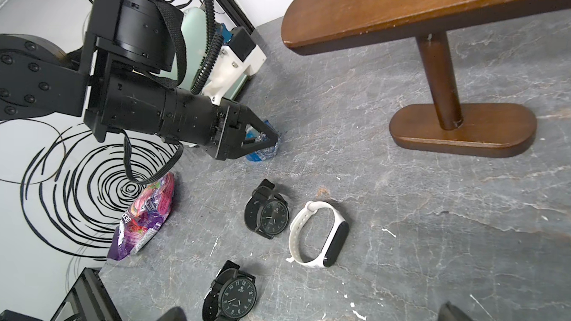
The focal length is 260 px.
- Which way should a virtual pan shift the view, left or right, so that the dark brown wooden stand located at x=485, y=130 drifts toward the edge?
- left
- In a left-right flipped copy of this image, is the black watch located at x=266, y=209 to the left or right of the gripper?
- right
